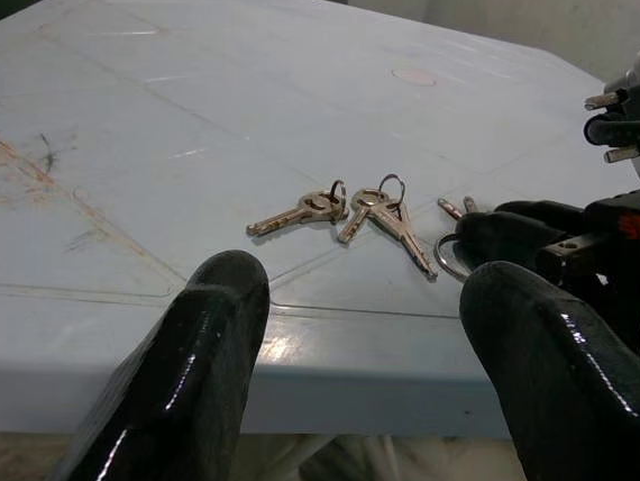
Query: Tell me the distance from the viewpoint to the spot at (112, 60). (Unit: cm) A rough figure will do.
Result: 35 cm.
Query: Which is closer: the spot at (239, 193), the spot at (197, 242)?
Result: The spot at (197, 242).
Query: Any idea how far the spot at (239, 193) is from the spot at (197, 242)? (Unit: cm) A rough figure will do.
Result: 4 cm.
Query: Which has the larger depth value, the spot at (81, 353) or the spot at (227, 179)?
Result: The spot at (227, 179).
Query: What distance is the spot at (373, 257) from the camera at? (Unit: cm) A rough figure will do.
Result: 21 cm.
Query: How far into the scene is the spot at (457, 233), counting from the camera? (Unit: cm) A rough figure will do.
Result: 23 cm.
